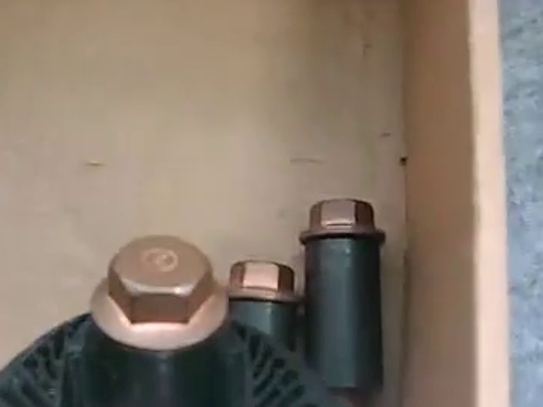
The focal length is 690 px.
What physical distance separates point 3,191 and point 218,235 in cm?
6.5

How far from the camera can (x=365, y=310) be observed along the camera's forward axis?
0.526ft

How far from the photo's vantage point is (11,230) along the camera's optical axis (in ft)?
0.634

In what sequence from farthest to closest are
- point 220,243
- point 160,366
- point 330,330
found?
point 220,243, point 330,330, point 160,366

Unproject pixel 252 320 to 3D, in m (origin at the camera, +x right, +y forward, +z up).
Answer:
(-0.004, 0.158, -0.027)

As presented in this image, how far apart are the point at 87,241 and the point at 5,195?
1.15 inches

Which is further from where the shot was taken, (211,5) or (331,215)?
(211,5)

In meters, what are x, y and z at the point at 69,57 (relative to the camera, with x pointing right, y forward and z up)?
(-0.061, 0.207, 0.045)

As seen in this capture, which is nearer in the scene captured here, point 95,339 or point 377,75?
point 95,339

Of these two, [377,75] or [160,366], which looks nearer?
[160,366]

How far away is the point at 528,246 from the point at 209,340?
9.3 centimetres

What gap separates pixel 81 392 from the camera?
109mm

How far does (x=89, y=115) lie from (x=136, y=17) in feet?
0.111

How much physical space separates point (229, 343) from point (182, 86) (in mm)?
106

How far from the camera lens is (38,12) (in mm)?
211

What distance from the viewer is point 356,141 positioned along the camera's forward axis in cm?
19.2

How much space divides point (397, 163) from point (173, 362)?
0.103 metres

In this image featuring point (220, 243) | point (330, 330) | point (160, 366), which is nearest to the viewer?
point (160, 366)

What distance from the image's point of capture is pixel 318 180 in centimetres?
19.0

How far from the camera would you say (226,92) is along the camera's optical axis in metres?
0.199

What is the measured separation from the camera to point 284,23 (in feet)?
0.667

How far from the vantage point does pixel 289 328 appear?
16.2 centimetres

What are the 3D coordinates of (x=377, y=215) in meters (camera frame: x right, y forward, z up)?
(0.028, 0.185, -0.003)
